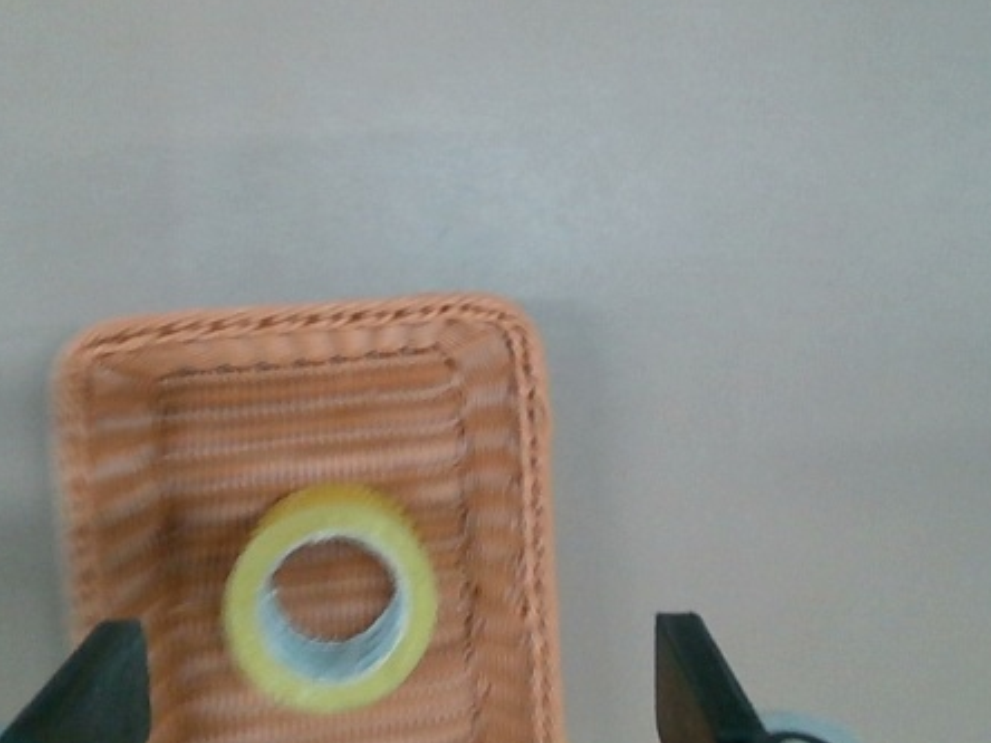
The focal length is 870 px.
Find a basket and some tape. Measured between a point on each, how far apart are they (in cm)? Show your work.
Basket: at (197, 418), depth: about 48.1 cm
Tape: at (302, 670), depth: about 46.7 cm
Difference in the image plane: about 14.8 cm
Depth difference = 48.1 - 46.7 = 1.4 cm
Straight-line distance = sqrt(difference in the image plane^2 + depth difference^2) = sqrt(14.8^2 + 1.4^2) = 14.9 cm
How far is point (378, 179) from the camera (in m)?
0.490
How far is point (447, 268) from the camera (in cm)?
49.7
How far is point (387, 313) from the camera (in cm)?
44.3
